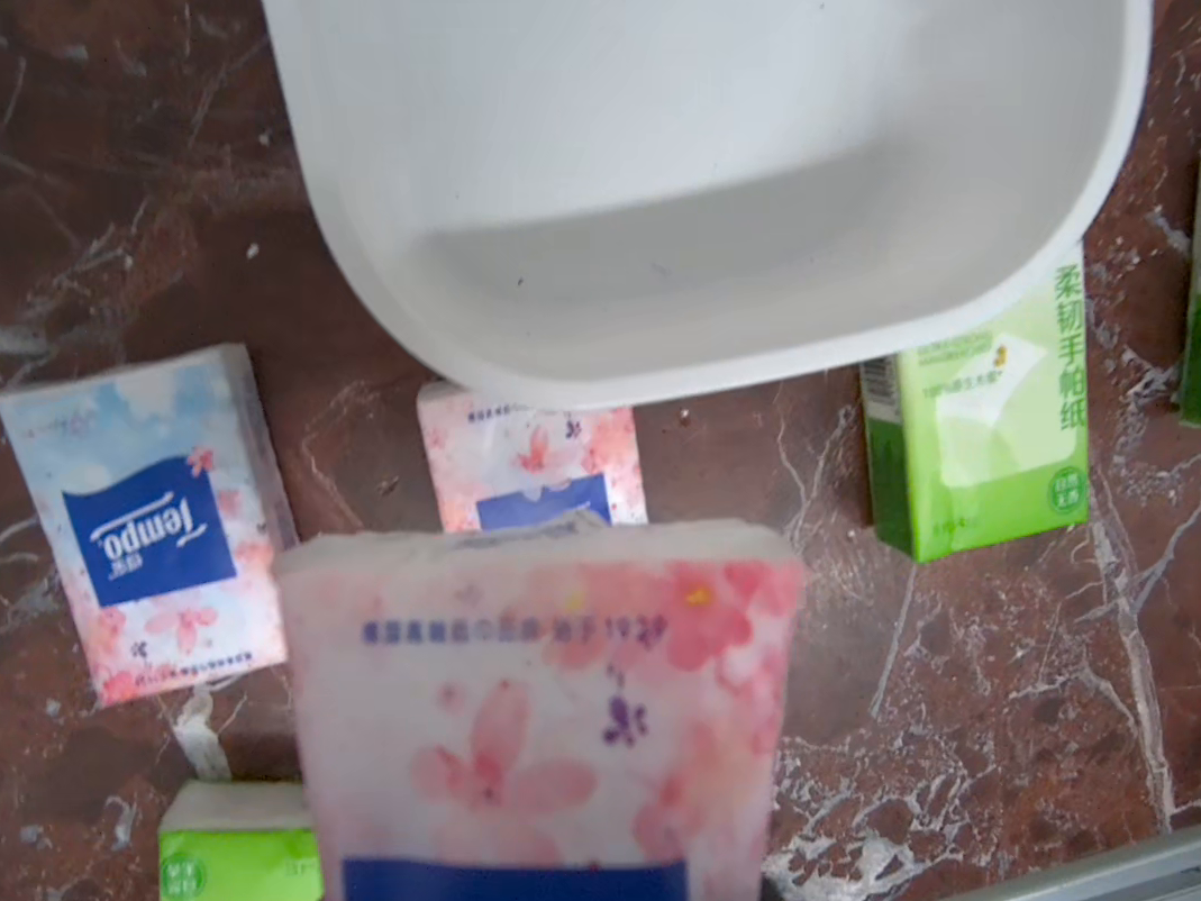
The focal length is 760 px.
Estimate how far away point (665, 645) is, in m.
0.07
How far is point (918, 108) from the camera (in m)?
0.20
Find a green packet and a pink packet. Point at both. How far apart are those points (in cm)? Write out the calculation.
Green packet: pixel (976, 405), depth ≈ 19.7 cm
Pink packet: pixel (535, 681), depth ≈ 6.6 cm
Gap across the image ≈ 11.9 cm
Depth gap = 19.7 - 6.6 = 13.1 cm
Straight-line distance = sqrt(gap across the image^2 + depth gap^2) = sqrt(11.9^2 + 13.1^2) = 17.7 cm
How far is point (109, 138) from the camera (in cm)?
18.5
